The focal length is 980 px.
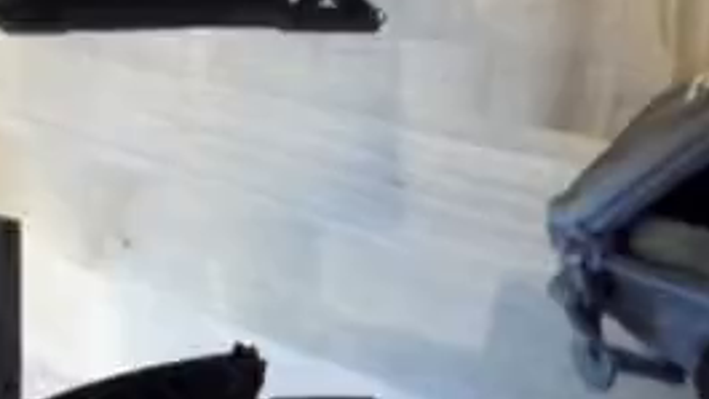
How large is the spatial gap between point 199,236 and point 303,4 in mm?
148

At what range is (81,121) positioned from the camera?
1.384ft

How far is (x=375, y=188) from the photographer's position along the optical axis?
1.072ft

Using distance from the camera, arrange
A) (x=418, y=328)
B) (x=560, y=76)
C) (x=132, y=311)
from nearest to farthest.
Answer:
1. (x=560, y=76)
2. (x=418, y=328)
3. (x=132, y=311)

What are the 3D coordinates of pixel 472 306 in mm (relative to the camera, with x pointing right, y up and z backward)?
(37, -34, -304)

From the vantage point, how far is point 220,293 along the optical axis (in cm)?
37.4

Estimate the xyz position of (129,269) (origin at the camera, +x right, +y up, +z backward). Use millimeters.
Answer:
(-89, -29, -407)

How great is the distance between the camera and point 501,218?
0.974 feet

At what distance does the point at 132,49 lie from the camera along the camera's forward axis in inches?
15.78

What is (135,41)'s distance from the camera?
0.40 meters

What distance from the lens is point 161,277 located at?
394 mm

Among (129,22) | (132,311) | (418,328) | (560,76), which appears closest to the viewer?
(129,22)

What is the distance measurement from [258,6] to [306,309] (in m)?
0.13

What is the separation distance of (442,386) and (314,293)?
6.0 cm

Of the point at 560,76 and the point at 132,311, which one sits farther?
the point at 132,311

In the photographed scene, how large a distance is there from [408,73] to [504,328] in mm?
87

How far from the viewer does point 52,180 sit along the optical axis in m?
0.44

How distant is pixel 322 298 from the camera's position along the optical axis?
0.34m

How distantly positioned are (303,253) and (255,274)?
25mm

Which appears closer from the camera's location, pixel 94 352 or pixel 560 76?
pixel 560 76

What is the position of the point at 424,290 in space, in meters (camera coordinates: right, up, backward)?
(0.023, -0.030, -0.315)

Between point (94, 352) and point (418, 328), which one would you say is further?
point (94, 352)

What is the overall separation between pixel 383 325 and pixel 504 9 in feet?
0.36
